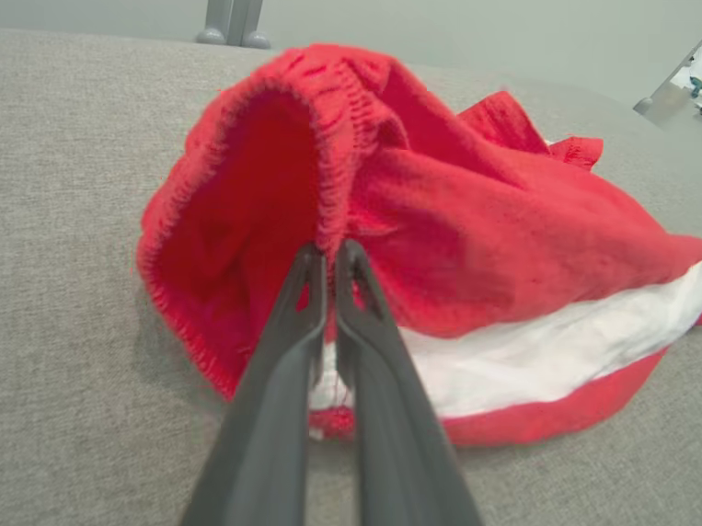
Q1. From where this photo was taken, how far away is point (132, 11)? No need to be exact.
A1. 50 cm

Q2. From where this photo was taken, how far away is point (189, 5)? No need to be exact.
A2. 53 cm

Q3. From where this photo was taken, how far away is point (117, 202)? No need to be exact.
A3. 18 cm

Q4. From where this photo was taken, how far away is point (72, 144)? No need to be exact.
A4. 19 cm

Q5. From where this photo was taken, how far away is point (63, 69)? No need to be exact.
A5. 23 cm

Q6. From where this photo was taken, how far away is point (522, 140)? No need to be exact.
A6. 27 cm

